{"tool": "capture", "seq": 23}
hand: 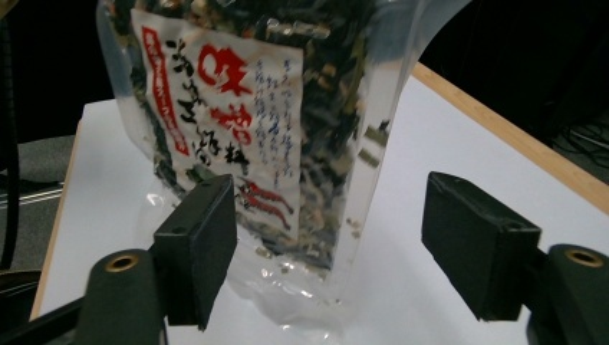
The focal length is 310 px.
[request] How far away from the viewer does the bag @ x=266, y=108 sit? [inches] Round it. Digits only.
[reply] 6
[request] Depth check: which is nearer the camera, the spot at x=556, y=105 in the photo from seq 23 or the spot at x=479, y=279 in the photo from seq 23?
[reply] spot at x=479, y=279 in the photo from seq 23
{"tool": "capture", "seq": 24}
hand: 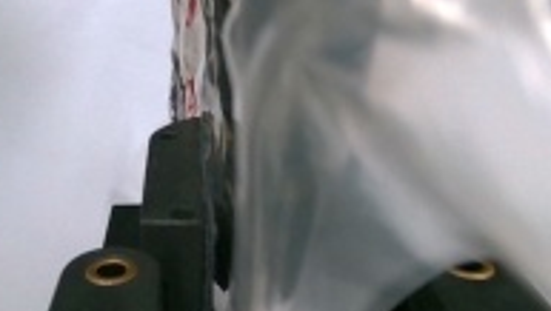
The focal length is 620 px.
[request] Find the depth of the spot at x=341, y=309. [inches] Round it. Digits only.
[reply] 3
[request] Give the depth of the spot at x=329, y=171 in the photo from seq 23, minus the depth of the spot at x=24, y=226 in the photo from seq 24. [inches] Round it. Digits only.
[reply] -5
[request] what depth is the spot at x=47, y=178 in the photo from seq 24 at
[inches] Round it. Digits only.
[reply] 12
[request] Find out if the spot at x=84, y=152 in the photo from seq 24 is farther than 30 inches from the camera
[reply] Nope.
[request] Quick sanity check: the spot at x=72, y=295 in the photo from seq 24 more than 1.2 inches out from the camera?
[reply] Yep.
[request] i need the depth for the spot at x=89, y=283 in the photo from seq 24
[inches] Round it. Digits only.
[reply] 3
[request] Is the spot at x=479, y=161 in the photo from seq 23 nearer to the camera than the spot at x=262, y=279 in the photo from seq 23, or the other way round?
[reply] spot at x=262, y=279 in the photo from seq 23
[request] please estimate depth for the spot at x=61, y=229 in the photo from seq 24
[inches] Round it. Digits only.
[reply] 11
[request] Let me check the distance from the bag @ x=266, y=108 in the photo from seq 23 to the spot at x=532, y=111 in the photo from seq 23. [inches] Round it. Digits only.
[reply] 64
